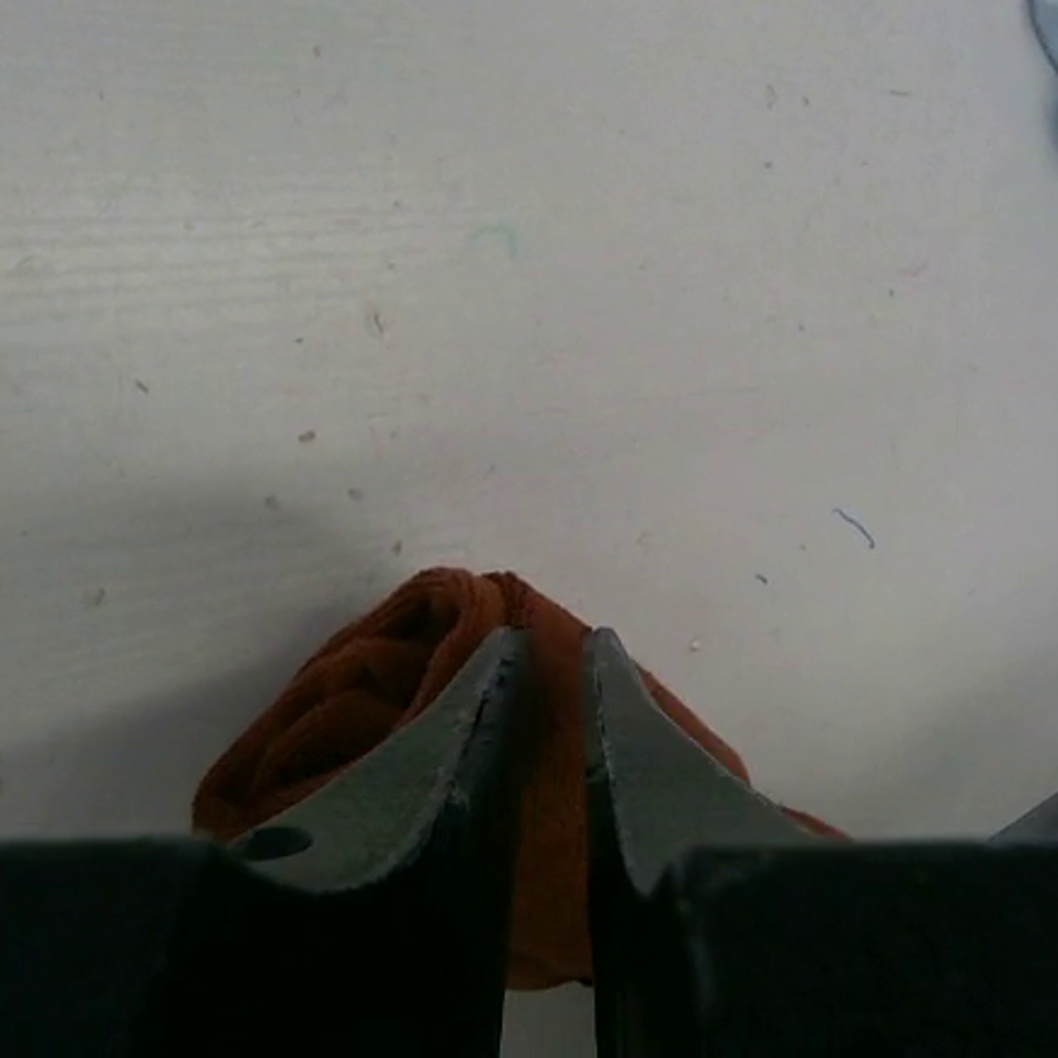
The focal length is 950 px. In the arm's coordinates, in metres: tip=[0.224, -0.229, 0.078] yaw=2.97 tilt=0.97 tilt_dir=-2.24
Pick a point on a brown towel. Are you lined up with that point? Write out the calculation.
Brown towel: at (384, 668)
Where the gripper would land, going straight down: (451, 608)
Offset right in the picture ≈ -0.014 m
Offset up in the picture ≈ -0.009 m
Picture right, in the arm's axes = (cos(yaw), sin(yaw)) = (cos(2.97), sin(2.97)) = (-0.985, 0.171)
Picture up, in the arm's axes = (-sin(yaw), cos(yaw)) = (-0.171, -0.985)
Move = offset right × picture right + offset up × picture up = -0.014 × (-0.985, 0.171) + (-0.009) × (-0.171, -0.985) = (0.015, 0.006) m
Goal = tip + move = (0.224, -0.229) + (0.015, 0.006) = (0.239, -0.223) m
Distance to move = √(0.015² + 0.006²) = 0.016 m
Lined up (within 0.02 m)? 0.016 < 0.02, so yes
